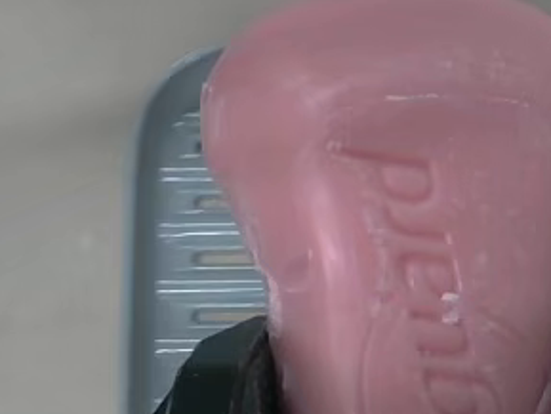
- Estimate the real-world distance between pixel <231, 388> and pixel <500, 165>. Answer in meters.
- 0.04 meters
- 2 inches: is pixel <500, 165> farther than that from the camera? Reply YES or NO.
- YES
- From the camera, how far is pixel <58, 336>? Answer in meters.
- 0.14 meters
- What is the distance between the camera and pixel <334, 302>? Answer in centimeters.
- 8 centimeters
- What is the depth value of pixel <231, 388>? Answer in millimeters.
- 74 millimeters
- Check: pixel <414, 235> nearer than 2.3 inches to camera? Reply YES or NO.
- NO
